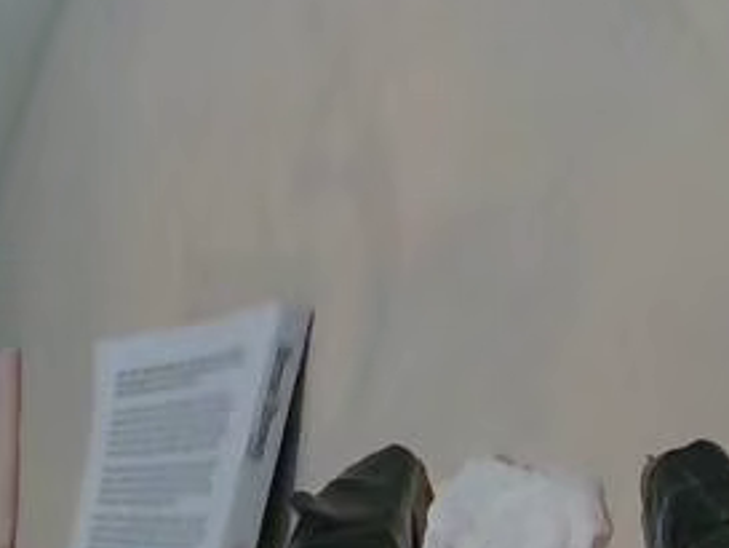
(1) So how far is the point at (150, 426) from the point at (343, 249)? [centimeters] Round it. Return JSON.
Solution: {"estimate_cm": 13}
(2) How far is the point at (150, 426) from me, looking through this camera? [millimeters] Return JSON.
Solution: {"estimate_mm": 415}
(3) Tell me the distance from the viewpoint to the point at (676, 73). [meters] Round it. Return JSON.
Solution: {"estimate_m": 0.20}
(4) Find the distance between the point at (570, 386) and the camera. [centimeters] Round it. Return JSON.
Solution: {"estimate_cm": 21}
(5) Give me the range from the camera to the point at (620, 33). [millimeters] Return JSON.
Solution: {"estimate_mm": 222}
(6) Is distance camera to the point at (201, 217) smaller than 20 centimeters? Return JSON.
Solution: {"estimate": false}
